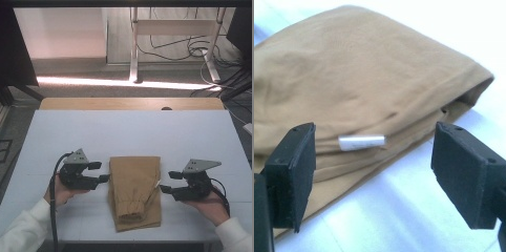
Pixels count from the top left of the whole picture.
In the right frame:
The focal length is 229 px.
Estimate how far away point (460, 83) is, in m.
0.152
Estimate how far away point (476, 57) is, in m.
0.219
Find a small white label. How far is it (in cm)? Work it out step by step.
Position in the image: (360, 141)
Edges: (339, 143), (386, 140)
Apparent size = sqrt((386 - 339)**2 + (143 - 140)**2) = 47 px
Real size ~ 3.1 cm
Distance = focal length * real size / apparent size = 229 * 3.1 / 47 = 15.1 cm
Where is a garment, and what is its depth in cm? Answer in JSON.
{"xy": [331, 83], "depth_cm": 17.8}
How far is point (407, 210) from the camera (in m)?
0.143
